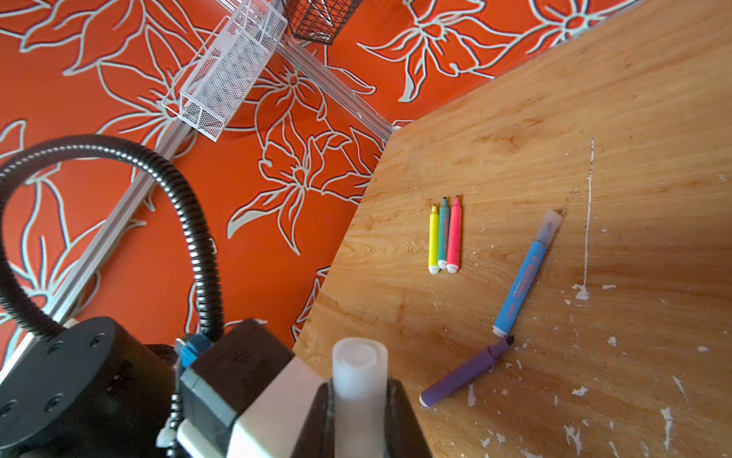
Of the blue pen at [522, 283] and the spot at [522, 19], is the latter farther from the camera?
yes
how far away is the purple pen at [464, 376] from the camera in this shot
A rough figure will do. Spell it out.
three hundred forty millimetres
What is the depth value of the spot at [312, 27]? A rough figure will do. Spell it out.
six hundred seventy-nine millimetres
Depth order question: does the spot at [141, 387] come after the spot at [137, 120] going away from the camera?
no
Depth-wise, the spot at [309, 33] or the spot at [114, 285]: which comes first?
the spot at [114, 285]
Camera distance of the spot at [253, 388]? A rough figure will do. Spell it out.
one hundred nine millimetres
